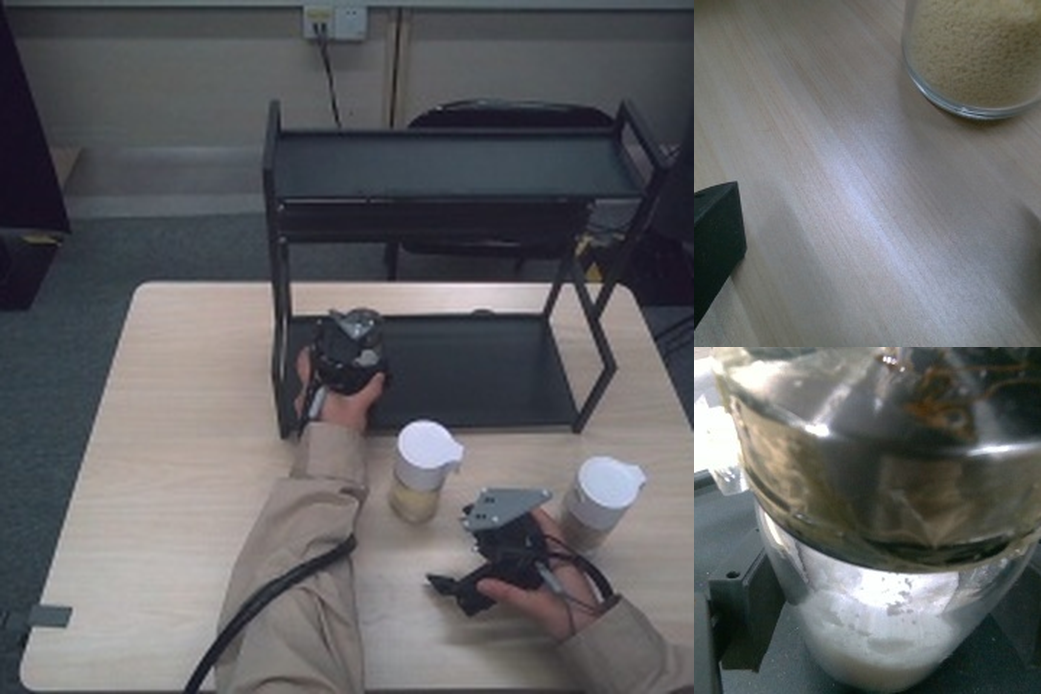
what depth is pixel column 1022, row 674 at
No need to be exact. Roughly 10cm
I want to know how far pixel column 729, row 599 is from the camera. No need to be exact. Roughly 7cm
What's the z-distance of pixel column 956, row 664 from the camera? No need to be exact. Roughly 11cm
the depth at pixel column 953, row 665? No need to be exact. Roughly 11cm
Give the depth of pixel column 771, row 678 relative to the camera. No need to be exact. Roughly 10cm
